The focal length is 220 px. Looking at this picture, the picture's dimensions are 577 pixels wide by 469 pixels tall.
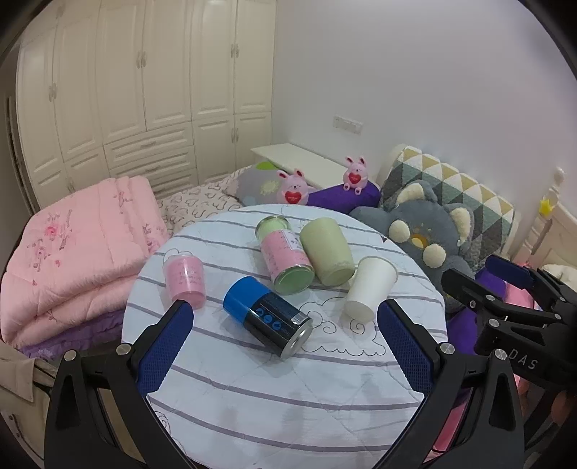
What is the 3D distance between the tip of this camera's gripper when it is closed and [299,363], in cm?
18.1

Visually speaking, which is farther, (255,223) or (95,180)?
(95,180)

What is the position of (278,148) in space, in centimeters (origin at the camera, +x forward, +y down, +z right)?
(174.2, -73.8, -4.3)

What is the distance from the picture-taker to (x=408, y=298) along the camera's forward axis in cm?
33.7

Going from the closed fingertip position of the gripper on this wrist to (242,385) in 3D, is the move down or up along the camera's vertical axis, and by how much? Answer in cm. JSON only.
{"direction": "down", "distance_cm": 14.8}

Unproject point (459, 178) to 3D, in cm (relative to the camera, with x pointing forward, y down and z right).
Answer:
(74.6, -26.5, 80.0)

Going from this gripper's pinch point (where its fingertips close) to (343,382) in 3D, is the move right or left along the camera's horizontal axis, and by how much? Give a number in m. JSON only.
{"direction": "right", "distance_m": 0.077}

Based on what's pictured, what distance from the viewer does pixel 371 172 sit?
1.296 metres

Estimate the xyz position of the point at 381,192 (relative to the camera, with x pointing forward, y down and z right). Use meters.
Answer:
(1.002, -0.217, 0.480)

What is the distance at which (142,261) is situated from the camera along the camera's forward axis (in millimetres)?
652

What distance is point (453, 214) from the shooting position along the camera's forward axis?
681 millimetres

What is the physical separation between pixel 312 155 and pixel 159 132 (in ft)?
4.144

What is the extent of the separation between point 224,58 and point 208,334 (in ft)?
6.555

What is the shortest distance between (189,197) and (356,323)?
138.3 centimetres

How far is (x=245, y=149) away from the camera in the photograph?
6.602 ft

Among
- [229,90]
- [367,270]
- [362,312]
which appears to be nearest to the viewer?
[362,312]

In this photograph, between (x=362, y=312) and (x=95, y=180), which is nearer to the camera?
(x=362, y=312)

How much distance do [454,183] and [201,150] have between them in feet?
6.143

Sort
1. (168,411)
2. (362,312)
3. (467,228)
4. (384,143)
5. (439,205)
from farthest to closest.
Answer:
(384,143) > (439,205) > (467,228) > (362,312) > (168,411)

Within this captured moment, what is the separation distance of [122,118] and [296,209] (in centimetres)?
165.6

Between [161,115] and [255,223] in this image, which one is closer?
[255,223]

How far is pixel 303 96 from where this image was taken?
1519 millimetres

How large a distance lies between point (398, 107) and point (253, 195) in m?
0.990

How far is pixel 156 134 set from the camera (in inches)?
56.96

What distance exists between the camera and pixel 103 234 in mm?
680

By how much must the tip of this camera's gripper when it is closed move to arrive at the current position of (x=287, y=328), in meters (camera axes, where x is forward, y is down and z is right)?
(0.109, 0.069, 0.005)

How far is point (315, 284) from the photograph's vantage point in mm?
366
